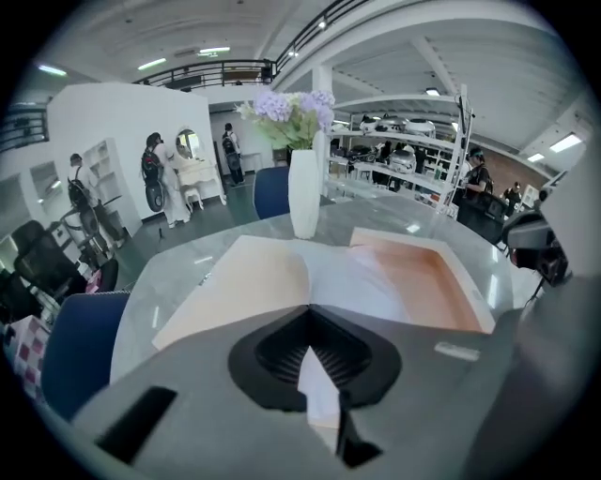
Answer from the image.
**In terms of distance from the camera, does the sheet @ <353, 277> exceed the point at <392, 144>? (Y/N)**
N.

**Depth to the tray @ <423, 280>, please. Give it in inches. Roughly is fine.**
It's roughly 9in from the lens.

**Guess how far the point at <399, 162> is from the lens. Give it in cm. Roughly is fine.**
134cm.

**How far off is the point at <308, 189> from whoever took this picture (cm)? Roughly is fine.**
Close to 30cm.

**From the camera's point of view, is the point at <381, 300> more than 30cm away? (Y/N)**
N.

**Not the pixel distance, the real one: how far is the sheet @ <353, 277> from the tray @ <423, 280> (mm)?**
Approximately 144mm.

